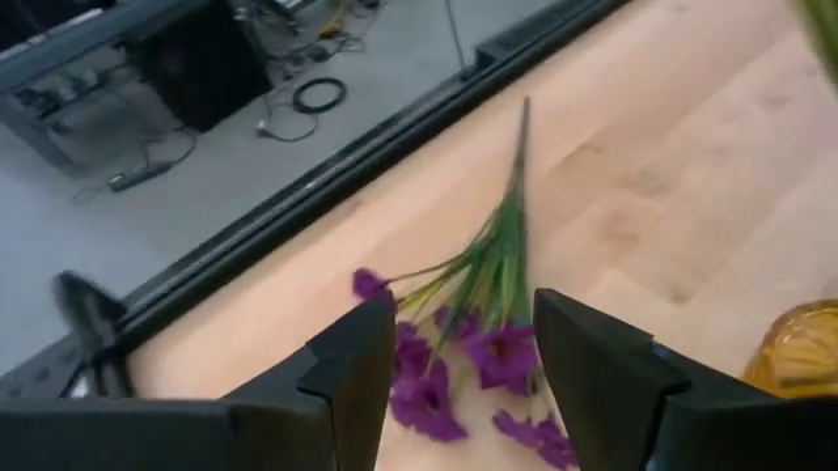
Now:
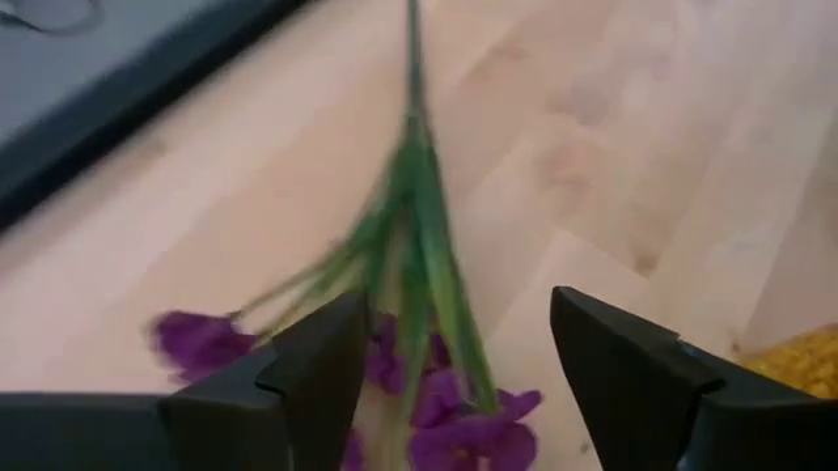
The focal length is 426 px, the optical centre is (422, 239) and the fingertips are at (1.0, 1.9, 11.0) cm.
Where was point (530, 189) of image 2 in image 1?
[594, 239]
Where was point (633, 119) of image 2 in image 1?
[689, 194]
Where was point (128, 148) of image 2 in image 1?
[343, 204]
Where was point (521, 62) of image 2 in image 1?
[601, 155]
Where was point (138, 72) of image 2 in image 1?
[353, 161]
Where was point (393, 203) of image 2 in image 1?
[490, 239]
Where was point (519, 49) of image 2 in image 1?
[601, 145]
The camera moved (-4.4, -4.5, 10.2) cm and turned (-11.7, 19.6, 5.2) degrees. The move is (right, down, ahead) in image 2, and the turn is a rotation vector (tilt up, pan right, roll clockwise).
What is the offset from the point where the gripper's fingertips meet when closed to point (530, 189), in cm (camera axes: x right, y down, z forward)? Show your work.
Same point in image 1: (594, 239)
Lens distortion: small
Corrected for the turn = (594, 239) rotated by (11.7, -19.6, -5.2) degrees = (437, 145)
Disparity in x = 437 - 530 = -93 px
Pixels from centre = 437 - 422 = 15 px
Depth = (focal length · move right - pixels from centre · move ahead) / disparity = (426 · (-4.4) - 15 · 10.2) / (-93) = (-1874.4 - 153) / (-93) = -2027.4 / (-93) = 21.8 cm
Right of the camera = (x - centre x) · depth / focal length = (530 - 422) · 21.8 / 426 = 5.5 cm
Down from the camera = (y - centre y) · depth / focal length = (189 - 239) · 21.8 / 426 = -2.6 cm
From the fingertips = (right, down, depth) - fingertips = (5.5, -2.6, 21.8) - (1.0, 1.9, 11.0) = (4.5, -4.5, 10.8) cm
Between the fingers? no
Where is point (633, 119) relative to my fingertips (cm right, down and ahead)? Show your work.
Same point in image 1: (689, 194)
Lens distortion: small
Corrected for the turn = (689, 194) rotated by (11.7, -19.6, -5.2) degrees = (515, 99)
Disparity in x = 515 - 633 = -118 px
Pixels from centre = 515 - 422 = 93 px
Depth = (focal length · move right - pixels from centre · move ahead) / disparity = (426 · (-4.4) - 93 · 10.2) / (-118) = (-1874.4 - 948.6) / (-118) = -2823 / (-118) = 23.9 cm
Right of the camera ≈ 12.0 cm
Down from the camera ≈ -6.8 cm
From the fingertips = (right, down, depth) - fingertips = (12.0, -6.8, 23.9) - (1.0, 1.9, 11.0) = (11.0, -8.7, 12.9) cm
Between the fingers? no
